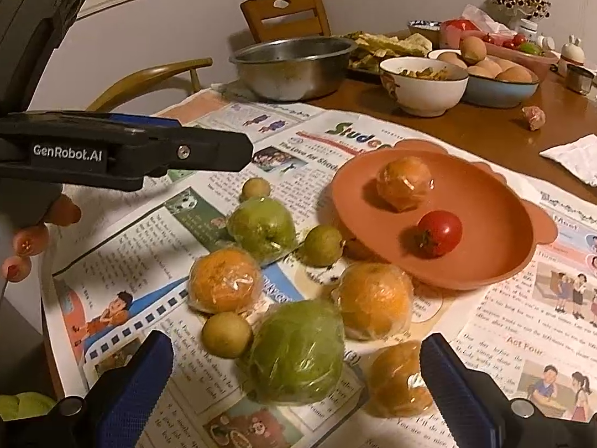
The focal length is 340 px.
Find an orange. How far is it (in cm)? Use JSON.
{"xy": [375, 300], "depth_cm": 15.9}
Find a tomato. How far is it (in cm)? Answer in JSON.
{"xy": [438, 233], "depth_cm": 19.8}
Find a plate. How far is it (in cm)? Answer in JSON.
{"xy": [493, 264], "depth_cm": 19.7}
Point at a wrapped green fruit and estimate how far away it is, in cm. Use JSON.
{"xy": [297, 352], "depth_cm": 13.9}
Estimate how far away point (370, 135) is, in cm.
33.8
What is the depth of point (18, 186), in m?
0.12
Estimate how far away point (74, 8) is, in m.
0.12
